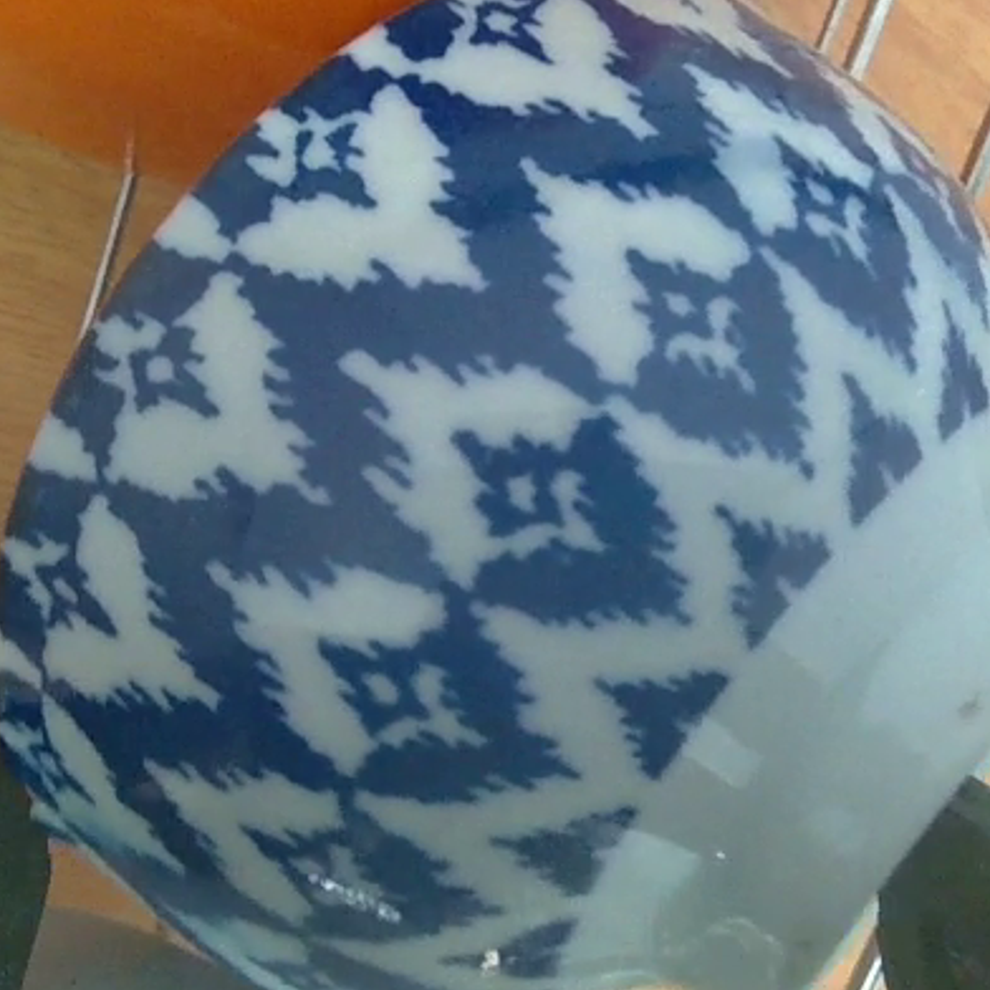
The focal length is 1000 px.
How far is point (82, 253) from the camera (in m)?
0.137
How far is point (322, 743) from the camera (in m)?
0.063
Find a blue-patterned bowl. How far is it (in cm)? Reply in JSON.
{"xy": [524, 587], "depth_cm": 5.9}
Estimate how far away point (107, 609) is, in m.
0.065
